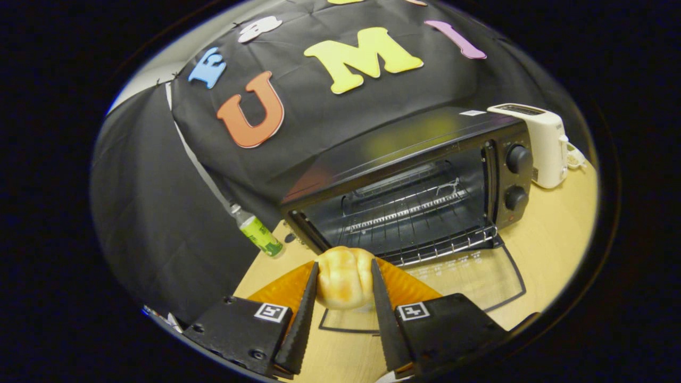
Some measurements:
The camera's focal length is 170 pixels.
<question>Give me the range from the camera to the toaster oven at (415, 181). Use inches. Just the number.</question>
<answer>15.1</answer>
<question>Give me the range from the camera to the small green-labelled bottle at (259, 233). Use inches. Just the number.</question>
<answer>15.7</answer>
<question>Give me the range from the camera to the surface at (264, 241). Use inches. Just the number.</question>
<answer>16.0</answer>
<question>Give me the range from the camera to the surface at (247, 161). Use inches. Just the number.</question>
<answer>23.1</answer>
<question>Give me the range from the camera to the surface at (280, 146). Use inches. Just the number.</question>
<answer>21.5</answer>
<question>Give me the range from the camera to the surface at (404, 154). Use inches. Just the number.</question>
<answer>6.2</answer>
